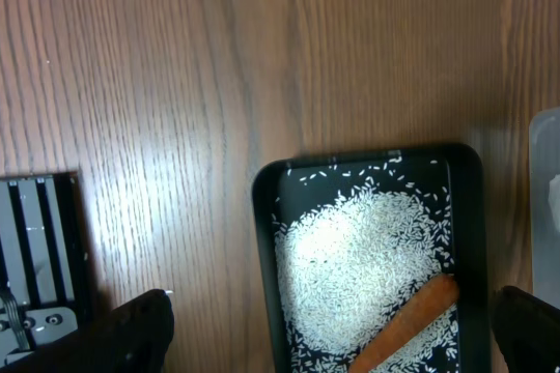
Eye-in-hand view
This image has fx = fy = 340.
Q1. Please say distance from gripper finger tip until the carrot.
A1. I'd put it at 9.3 inches.

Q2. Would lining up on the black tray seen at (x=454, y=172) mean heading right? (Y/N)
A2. Y

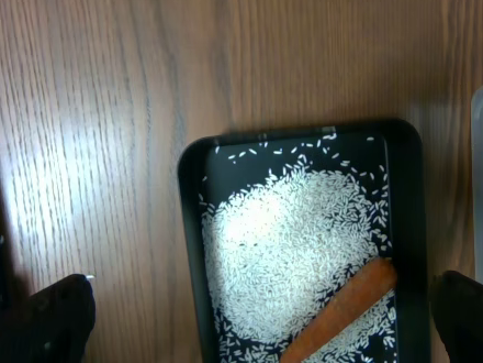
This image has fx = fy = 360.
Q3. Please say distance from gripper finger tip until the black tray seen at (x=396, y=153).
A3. I'd put it at 9.6 inches.

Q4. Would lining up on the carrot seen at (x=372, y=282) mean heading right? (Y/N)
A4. Y

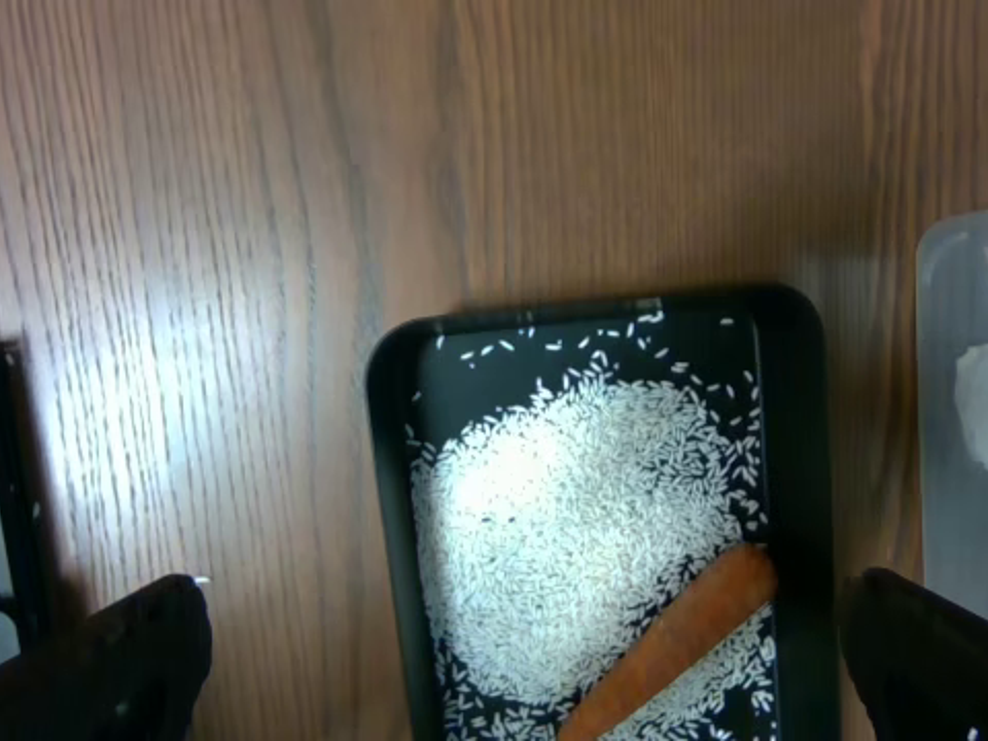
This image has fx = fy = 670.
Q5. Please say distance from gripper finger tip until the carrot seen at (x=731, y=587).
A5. I'd put it at 9.3 inches.

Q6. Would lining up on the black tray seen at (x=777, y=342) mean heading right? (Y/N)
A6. Y

